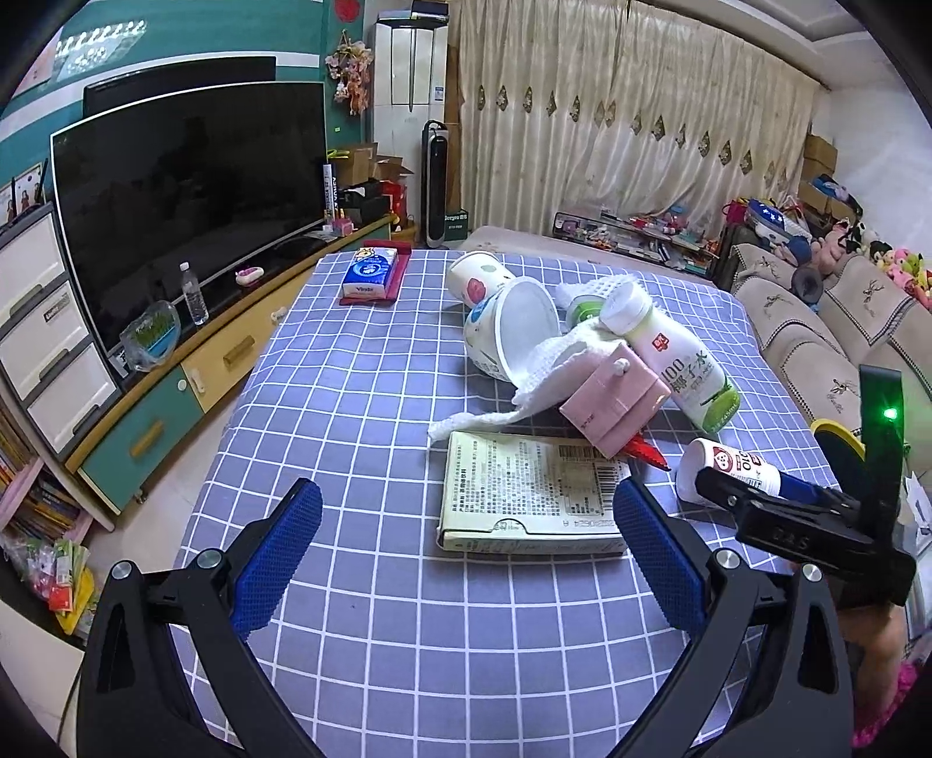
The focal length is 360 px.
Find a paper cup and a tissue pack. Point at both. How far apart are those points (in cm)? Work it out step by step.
Paper cup: pixel (475, 274), depth ≈ 35.7 cm
Tissue pack: pixel (370, 274), depth ≈ 40.4 cm
Gap in the image plane ≈ 12.4 cm
Depth gap = 40.4 − 35.7 = 4.7 cm
Distance = √(gap in the image plane² + depth gap²) = √(12.4² + 4.7²) = 13.3 cm
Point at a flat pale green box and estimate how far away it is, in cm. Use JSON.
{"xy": [525, 496], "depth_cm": 19.6}
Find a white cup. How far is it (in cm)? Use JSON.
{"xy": [513, 339], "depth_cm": 29.7}
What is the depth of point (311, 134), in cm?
141.8
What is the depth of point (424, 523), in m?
0.213
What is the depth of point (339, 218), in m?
1.720
